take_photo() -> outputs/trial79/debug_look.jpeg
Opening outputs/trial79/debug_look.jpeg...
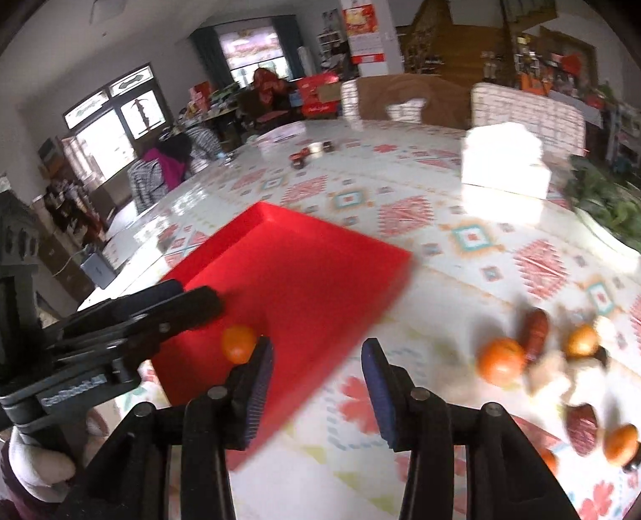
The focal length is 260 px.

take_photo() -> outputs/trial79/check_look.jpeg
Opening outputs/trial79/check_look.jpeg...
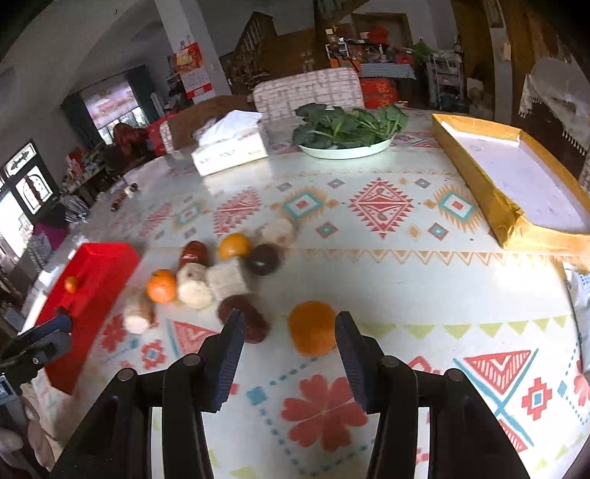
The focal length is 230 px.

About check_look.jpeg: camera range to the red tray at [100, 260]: 31.9 centimeters.
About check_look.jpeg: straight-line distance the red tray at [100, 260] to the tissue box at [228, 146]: 32.4 centimeters.
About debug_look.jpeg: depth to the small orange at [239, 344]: 19.3 centimeters.
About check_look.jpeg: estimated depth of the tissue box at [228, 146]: 38.7 centimeters.
